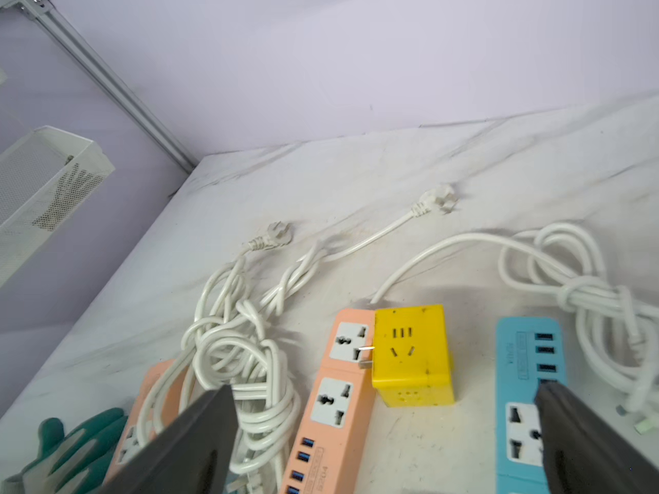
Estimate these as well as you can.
I need to move sideways to line up with the light-blue power strip located at (528, 337), and the move is 11 centimeters to the right.
I need to move sideways to line up with the peach plastic power strip located at (326, 455), and the move is 5 centimeters to the left.
I need to move sideways to line up with the yellow cube plug, and the move is 2 centimeters to the right.
Ignoring sideways offset, the peach plastic power strip located at (326, 455) is ahead of the fingertips along the gripper's axis by 11 centimeters.
The camera sees the light-blue power strip located at (528, 337) at a depth of 27 centimeters.
